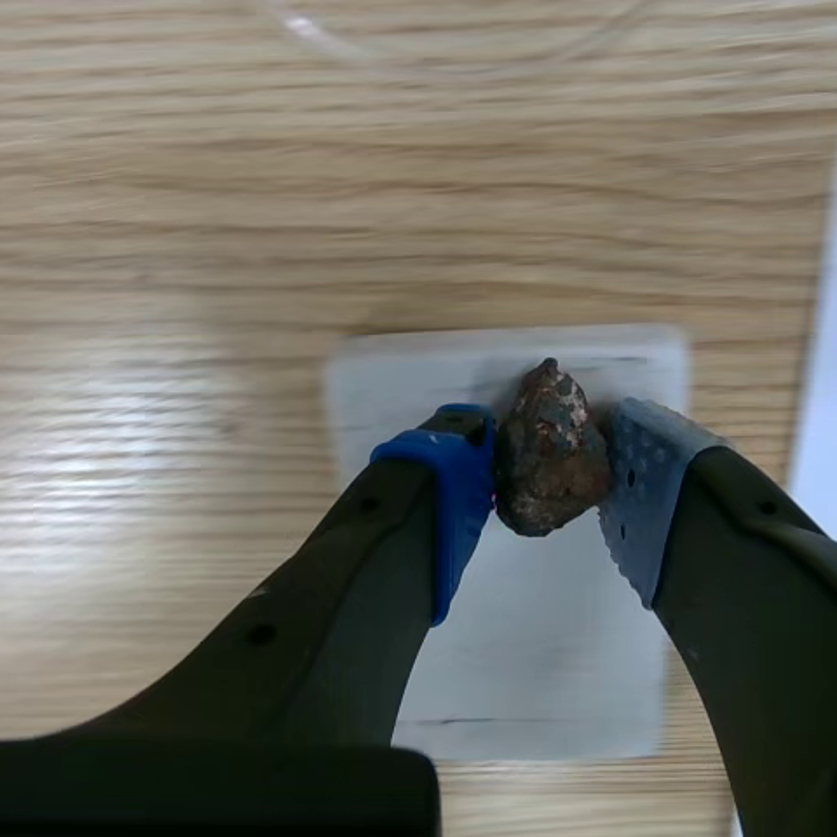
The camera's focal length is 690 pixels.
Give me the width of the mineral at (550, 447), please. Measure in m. It's about 0.02 m across.
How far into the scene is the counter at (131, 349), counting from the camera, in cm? About 12 cm from the camera.
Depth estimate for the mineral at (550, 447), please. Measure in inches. That's 5 in.
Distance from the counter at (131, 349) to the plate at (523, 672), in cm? I'd say 10 cm.
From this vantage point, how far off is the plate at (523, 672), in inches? The plate at (523, 672) sits about 5 in away.
